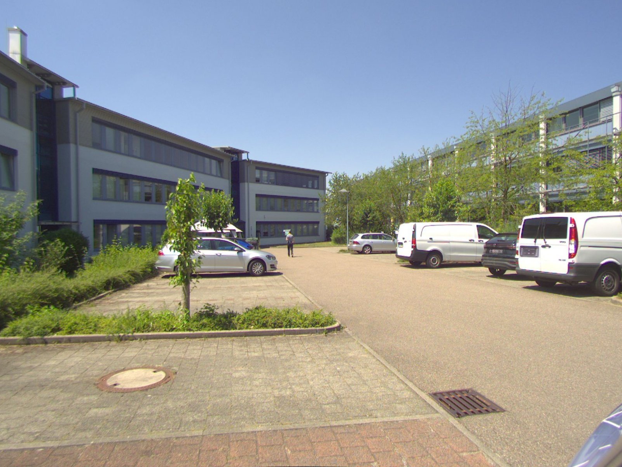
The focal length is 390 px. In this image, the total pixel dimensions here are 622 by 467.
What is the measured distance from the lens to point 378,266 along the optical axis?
54.2 feet

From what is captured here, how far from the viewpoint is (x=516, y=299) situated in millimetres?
8396

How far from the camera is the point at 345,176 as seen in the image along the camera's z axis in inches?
1787

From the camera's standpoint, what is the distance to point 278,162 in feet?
158

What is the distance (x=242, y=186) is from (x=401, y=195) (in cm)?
1817

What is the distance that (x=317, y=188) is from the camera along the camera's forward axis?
5518 cm

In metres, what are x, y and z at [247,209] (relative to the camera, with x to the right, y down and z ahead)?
(-7.48, -2.68, 45.13)

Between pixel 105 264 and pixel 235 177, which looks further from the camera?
pixel 235 177

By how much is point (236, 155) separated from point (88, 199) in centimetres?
2006

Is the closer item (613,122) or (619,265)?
(619,265)

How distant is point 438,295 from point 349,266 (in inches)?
314

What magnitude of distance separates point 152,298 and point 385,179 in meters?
31.1

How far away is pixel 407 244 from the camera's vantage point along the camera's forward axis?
1647cm

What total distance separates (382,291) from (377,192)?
93.8 feet

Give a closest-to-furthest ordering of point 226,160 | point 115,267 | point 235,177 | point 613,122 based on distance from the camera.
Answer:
1. point 115,267
2. point 613,122
3. point 226,160
4. point 235,177

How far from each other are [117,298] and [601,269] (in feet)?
36.6

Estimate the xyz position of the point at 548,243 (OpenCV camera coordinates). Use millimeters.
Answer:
(5695, 234, 9344)

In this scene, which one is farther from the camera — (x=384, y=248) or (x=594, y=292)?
(x=384, y=248)

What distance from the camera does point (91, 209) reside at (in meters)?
24.4

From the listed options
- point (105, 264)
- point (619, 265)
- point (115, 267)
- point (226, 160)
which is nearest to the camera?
point (619, 265)

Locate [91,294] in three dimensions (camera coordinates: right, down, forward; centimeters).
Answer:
(-526, 140, 920)

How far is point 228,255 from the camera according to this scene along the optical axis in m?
14.2

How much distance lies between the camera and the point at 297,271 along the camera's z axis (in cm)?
1572
